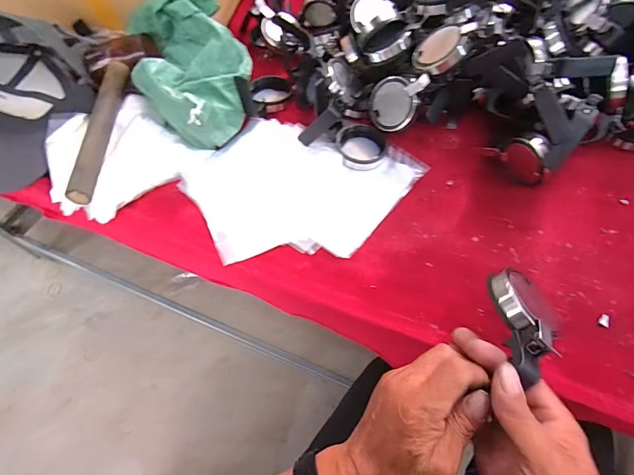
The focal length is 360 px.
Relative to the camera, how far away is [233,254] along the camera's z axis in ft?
1.460

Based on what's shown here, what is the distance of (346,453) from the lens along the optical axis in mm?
305

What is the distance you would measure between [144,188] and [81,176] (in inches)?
2.77

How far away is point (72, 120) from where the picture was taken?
0.533 metres

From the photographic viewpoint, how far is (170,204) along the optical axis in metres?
0.489

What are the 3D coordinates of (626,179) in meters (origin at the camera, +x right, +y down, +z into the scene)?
(0.406, -0.076, 0.458)

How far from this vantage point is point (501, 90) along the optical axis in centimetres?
46.6

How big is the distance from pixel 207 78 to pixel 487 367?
1.558 feet

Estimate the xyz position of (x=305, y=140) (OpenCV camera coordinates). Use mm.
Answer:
(-15, -139, 521)

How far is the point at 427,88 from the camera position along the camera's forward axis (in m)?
0.461

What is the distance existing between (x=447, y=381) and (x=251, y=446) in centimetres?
84.5

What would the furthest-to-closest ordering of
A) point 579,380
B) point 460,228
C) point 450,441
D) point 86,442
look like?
point 86,442, point 460,228, point 579,380, point 450,441

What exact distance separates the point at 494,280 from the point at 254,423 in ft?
2.816

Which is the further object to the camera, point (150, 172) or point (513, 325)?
point (150, 172)

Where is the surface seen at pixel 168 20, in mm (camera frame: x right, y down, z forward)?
(-210, -309, 530)

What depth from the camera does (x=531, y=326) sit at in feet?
0.915

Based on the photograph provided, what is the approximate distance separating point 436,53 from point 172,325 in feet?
3.380

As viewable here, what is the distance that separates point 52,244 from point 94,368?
1.547ft

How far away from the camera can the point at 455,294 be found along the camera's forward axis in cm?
40.7

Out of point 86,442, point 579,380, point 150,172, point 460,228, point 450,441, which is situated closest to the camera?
point 450,441

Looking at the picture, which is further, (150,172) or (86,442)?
(86,442)

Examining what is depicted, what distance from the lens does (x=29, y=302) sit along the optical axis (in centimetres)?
119.2

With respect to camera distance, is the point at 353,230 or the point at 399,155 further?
the point at 399,155
